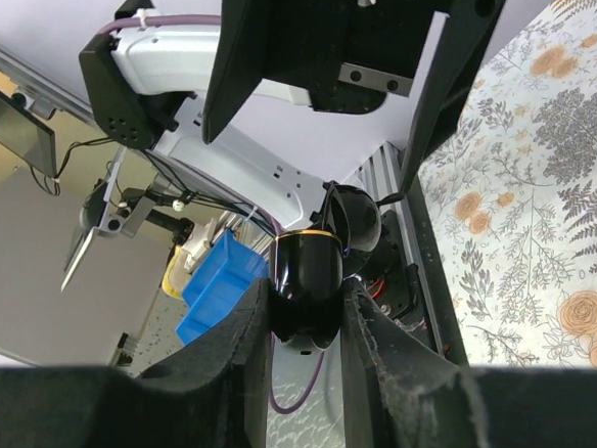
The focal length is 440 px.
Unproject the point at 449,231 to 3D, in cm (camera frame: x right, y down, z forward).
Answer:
(18.8, 1.0, 54.6)

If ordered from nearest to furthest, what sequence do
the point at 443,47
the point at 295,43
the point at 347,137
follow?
the point at 443,47, the point at 295,43, the point at 347,137

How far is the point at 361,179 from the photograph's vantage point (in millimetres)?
842

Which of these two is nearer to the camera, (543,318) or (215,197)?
(543,318)

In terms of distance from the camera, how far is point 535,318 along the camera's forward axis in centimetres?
38.5

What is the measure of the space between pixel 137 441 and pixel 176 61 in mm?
380

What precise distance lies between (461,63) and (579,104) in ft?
1.29

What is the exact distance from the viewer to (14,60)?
773 mm

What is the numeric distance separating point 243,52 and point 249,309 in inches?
4.91

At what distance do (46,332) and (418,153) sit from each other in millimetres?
2274

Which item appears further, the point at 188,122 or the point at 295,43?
the point at 188,122

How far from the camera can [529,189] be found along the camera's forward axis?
0.47 metres

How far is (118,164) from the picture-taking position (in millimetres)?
834

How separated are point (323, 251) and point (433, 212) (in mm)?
500

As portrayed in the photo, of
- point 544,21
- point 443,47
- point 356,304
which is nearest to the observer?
point 356,304

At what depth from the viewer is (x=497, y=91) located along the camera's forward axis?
620 mm

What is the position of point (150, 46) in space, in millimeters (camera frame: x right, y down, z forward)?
(-123, -148, 372)

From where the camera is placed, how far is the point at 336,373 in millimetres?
578

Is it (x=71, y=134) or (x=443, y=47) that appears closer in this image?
(x=443, y=47)

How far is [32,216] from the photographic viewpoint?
219.2 cm

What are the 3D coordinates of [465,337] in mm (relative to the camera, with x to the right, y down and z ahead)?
(168, 114, 438)

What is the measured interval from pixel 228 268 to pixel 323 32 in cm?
72.2

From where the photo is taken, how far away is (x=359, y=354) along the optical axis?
8.4cm
